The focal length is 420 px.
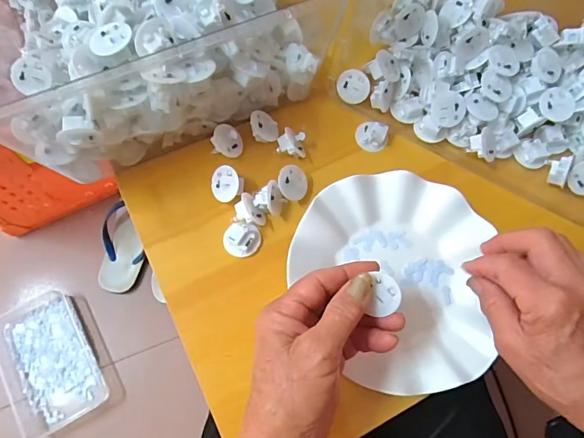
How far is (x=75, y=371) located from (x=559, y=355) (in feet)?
2.659

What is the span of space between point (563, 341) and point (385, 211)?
0.172 m

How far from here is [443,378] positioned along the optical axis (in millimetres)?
330

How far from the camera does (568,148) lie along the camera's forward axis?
16.68 inches

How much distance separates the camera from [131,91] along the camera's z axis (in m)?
0.340

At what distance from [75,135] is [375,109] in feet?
0.895

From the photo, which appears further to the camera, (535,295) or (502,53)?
(502,53)

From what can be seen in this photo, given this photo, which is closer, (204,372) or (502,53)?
(204,372)

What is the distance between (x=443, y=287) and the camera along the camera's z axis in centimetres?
37.2

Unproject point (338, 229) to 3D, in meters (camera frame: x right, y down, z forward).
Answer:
(0.042, 0.010, 0.379)

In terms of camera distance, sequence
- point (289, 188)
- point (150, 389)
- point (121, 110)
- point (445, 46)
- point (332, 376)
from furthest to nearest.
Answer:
point (150, 389)
point (445, 46)
point (289, 188)
point (121, 110)
point (332, 376)

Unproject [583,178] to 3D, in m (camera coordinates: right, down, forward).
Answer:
(0.273, -0.038, 0.395)

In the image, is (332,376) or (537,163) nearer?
(332,376)

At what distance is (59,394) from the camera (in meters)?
0.782

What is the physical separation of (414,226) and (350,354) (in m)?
0.138

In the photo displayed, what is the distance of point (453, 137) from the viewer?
415 millimetres

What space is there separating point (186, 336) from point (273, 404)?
12.8cm

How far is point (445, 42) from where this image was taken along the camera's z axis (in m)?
0.424

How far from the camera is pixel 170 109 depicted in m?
0.340

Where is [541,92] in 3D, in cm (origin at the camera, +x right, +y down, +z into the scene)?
(23.8, -12.1, 40.3)

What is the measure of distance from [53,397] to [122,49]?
72.4cm

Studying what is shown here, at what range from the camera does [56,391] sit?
2.573 feet

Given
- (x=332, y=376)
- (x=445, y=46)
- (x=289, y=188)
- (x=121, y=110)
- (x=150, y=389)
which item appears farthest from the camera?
(x=150, y=389)
